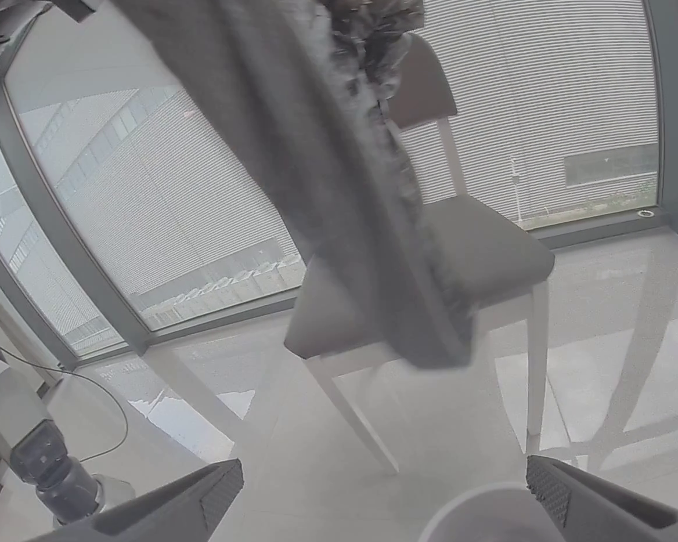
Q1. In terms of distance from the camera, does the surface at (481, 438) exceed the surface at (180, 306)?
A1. No

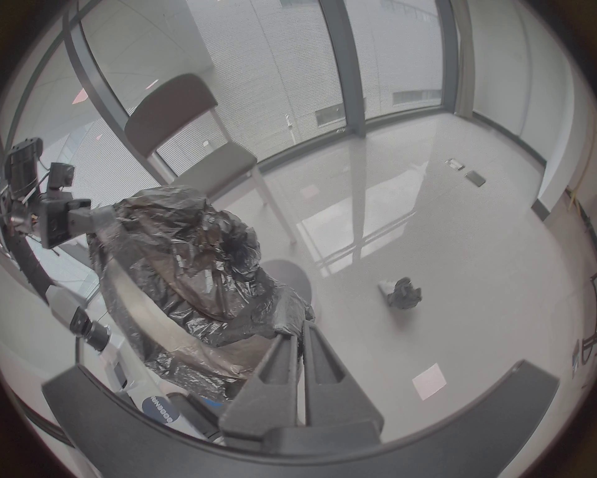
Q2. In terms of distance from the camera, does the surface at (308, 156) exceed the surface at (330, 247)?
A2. Yes

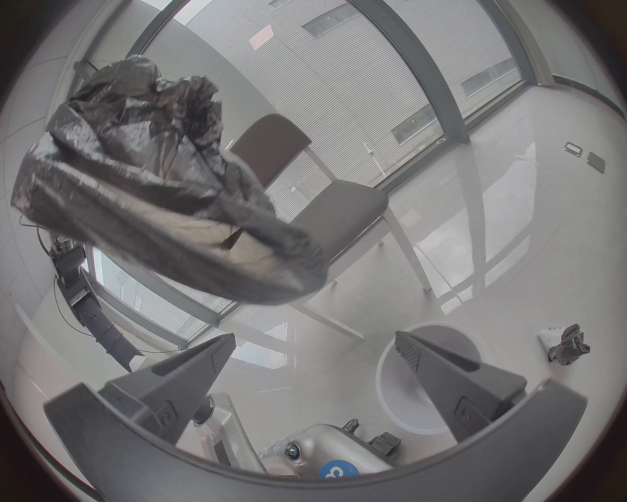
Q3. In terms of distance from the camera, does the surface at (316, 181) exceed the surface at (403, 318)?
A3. Yes

